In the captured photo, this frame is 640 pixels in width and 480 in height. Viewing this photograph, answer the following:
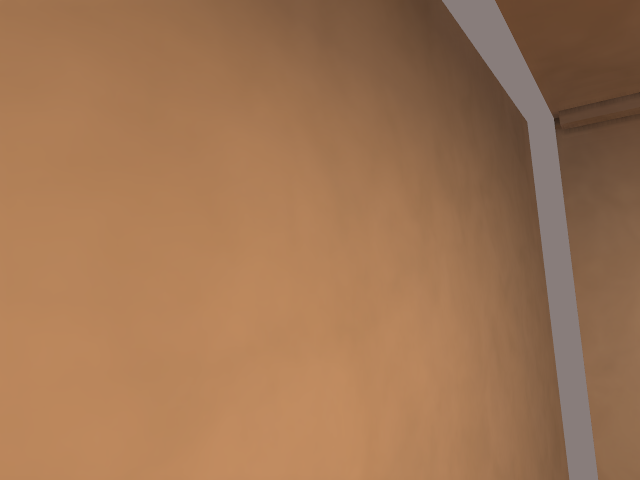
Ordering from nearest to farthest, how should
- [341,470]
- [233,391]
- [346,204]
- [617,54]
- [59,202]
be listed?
[59,202]
[233,391]
[341,470]
[346,204]
[617,54]

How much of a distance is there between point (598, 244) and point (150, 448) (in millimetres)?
3613

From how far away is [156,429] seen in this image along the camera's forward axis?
24.12 inches

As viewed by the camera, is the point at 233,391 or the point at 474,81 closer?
the point at 233,391

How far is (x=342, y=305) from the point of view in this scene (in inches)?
41.08

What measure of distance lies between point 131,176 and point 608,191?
3640 mm

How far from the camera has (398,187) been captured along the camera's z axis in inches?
54.69

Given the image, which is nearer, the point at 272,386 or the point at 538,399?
the point at 272,386

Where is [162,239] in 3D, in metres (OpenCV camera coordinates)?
(-0.217, -0.001, 0.654)

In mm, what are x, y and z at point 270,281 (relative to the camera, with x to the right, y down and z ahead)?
(-88, 74, 842)

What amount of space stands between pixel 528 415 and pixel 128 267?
2575mm

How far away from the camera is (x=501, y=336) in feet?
7.405

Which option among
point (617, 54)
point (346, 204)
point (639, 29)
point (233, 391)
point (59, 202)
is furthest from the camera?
point (617, 54)

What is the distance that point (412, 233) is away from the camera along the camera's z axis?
1.442 meters

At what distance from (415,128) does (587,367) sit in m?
2.799

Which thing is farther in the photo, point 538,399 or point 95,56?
point 538,399

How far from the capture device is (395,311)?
127.4 cm

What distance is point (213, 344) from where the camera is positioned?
71.2cm

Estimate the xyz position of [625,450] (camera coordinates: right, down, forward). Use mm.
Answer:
(2128, 1466, 3301)

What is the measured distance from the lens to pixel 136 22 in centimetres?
65.8

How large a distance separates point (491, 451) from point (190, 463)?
1.608 metres

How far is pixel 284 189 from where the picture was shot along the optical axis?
35.79 inches

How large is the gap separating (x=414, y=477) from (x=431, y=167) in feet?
3.227
